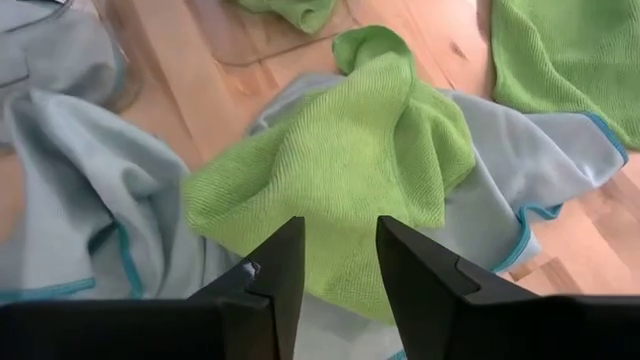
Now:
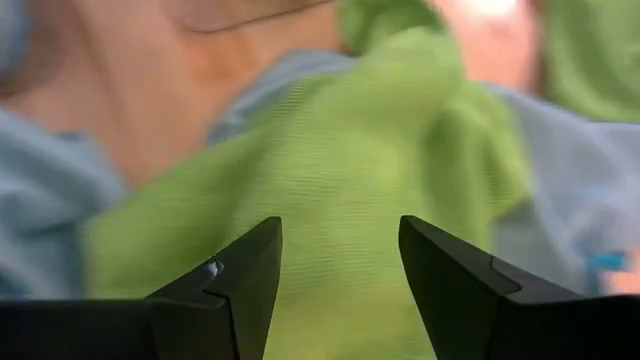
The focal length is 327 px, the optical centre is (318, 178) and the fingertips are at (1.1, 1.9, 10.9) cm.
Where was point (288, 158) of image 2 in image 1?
[299, 142]
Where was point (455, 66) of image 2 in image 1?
[414, 77]
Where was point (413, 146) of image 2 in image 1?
[386, 133]
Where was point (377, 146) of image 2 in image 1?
[360, 132]
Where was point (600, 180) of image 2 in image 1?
[530, 154]
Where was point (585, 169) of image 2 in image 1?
[519, 146]
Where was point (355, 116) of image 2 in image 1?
[344, 114]
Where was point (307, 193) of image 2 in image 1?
[314, 161]
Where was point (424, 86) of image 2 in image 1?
[390, 91]
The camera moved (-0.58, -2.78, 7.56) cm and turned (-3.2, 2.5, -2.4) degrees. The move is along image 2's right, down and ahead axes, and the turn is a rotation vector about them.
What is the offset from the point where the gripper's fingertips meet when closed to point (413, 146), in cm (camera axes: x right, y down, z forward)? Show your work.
Match in image 1: (386, 133)
Lens distortion: small
With the camera's turn undone = (386, 133) rotated by (3.2, -2.5, 2.4) degrees = (374, 117)
Shift in x = 374 − 413 = -39 px
Pixels from centre = 374 − 318 = 56 px
Depth = (focal length × move right − pixels from centre × move ahead) / shift = (327 × (-0.58) − 56 × 7.56) / (-39) = (-189.66 − 423.36) / (-39) = -613.02 / (-39) = 15.7 cm
Right of the camera = (x − centre x) × depth / focal length = (413 − 318) × 15.7 / 327 = 4.6 cm
Down from the camera = (y − centre y) × depth / focal length = (146 − 178) × 15.7 / 327 = -1.5 cm
From the fingertips = (right, down, depth) − fingertips = (4.6, -1.5, 15.7) − (1.1, 1.9, 10.9) = (3.5, -3.4, 4.8) cm
Is that point where the fingertips would close? no
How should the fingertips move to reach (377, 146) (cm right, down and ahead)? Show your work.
Match in image 1: (360, 132)
Lens distortion: small
With the camera's turn undone = (360, 132) rotated by (3.2, -2.5, 2.4) degrees = (348, 115)
Shift in y = 115 − 146 = -31 px
Pixels from centre = 115 − 178 = -63 px
Depth = (focal length × move down − pixels from centre × move ahead) / shift = (327 × (-2.78) − (-63) × 7.56) / (-31) = (-909.06 − (-476.28)) / (-31) = -432.78 / (-31) = 14.0 cm
Right of the camera = (x − centre x) × depth / focal length = (377 − 318) × 14.0 / 327 = 2.5 cm
Down from the camera = (y − centre y) × depth / focal length = (146 − 178) × 14.0 / 327 = -1.4 cm
From the fingertips = (right, down, depth) − fingertips = (2.5, -1.4, 14.0) − (1.1, 1.9, 10.9) = (1.4, -3.3, 3.1) cm
Is that point where the fingertips would close? no
